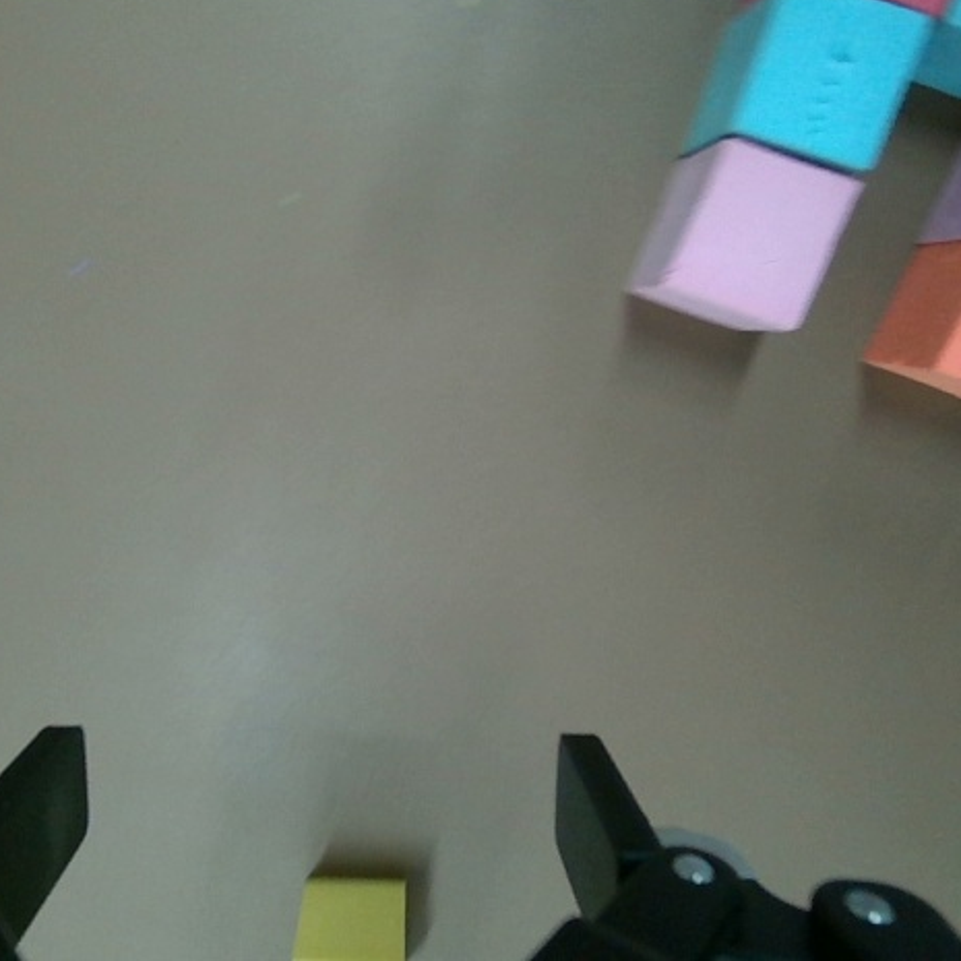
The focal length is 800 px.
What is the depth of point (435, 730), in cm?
44.7
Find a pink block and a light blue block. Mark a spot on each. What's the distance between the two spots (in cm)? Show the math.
Pink block: pixel (751, 218), depth ≈ 32.6 cm
Light blue block: pixel (815, 63), depth ≈ 31.4 cm
Offset in the image plane ≈ 6.1 cm
Depth offset = 32.6 - 31.4 = 1.2 cm
Distance = sqrt(offset in the image plane^2 + depth offset^2) = sqrt(6.1^2 + 1.2^2) = 6.2 cm
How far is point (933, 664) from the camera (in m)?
0.425
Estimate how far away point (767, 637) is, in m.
0.426
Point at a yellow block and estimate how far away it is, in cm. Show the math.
Position in the image: (352, 918)
Edges: (300, 919), (404, 919)
Span in the image = 404 - 300 = 104 px
Actual span ≈ 5.8 cm
Depth = focal length * actual span / span in the image = 800 * 5.8 / 104 = 44.6 cm
